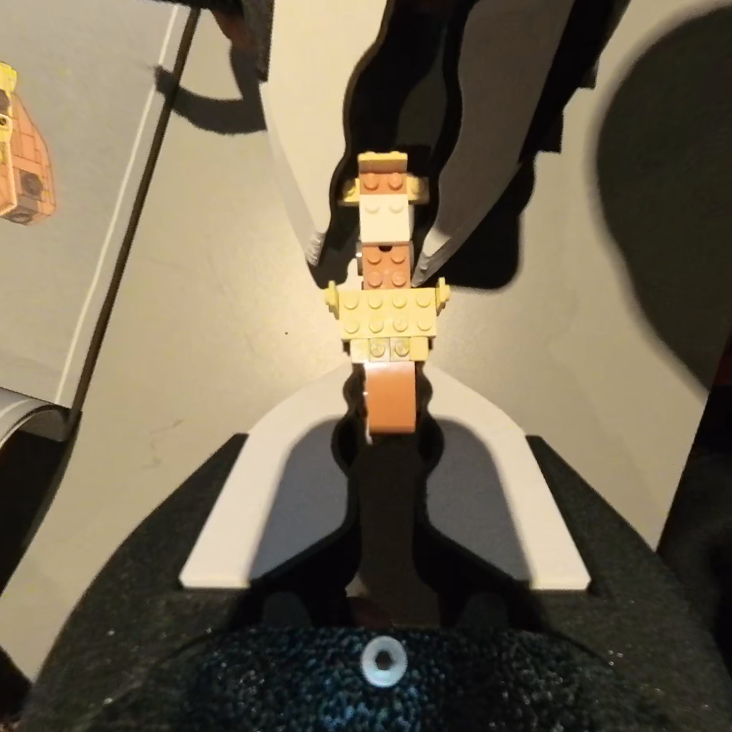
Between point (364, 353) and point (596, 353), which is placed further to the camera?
point (596, 353)

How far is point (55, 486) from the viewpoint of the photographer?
0.555 ft

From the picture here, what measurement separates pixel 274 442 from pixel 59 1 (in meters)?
0.21

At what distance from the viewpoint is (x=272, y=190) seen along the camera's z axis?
0.18m

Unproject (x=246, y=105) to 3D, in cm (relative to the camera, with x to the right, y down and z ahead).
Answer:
(-5.0, -10.9, 17.8)

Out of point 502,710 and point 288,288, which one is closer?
point 502,710

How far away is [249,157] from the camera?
6.96 inches

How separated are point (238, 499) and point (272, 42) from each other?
0.372ft

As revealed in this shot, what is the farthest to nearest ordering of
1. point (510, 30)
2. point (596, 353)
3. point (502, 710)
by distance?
point (596, 353) > point (510, 30) > point (502, 710)

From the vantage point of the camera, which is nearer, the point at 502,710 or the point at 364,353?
the point at 502,710

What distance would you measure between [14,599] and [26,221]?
0.525 ft

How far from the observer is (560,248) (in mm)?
172

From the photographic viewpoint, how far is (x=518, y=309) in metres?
0.17

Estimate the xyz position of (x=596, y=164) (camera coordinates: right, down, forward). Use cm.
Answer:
(10.3, -8.9, 17.4)

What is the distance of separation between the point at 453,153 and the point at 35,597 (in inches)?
9.51

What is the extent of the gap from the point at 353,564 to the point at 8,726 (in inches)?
7.45

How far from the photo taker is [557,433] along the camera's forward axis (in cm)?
16.6

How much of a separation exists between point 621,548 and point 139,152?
21.4cm

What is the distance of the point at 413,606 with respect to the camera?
0.534 feet

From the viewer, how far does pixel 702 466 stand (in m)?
0.21

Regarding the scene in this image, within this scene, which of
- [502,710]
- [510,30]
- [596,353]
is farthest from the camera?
[596,353]

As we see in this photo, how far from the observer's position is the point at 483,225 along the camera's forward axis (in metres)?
0.17

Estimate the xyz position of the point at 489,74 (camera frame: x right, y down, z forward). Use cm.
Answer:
(3.5, -7.9, 11.1)
